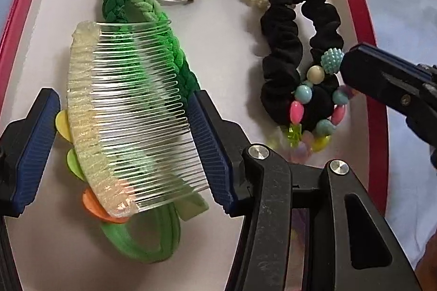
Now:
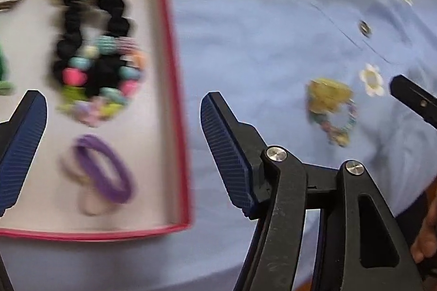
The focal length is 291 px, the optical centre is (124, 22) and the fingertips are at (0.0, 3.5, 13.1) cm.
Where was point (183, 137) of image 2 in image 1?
[387, 183]
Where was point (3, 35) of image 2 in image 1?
[184, 39]
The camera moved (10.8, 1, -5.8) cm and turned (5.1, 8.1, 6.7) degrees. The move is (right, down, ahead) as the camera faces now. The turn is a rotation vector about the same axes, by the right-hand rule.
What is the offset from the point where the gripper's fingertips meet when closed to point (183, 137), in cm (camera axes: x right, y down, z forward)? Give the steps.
In image 1: (387, 183)
Lens distortion: too large to triangulate
Depth ≈ 16.8 cm
Right of the camera ≈ 3.7 cm
Down from the camera ≈ 7.1 cm
From the fingertips = (right, down, depth) - fingertips = (3.7, 7.1, 16.8) - (0.0, 3.5, 13.1) = (3.7, 3.6, 3.7) cm
Is that point where the fingertips would close? no
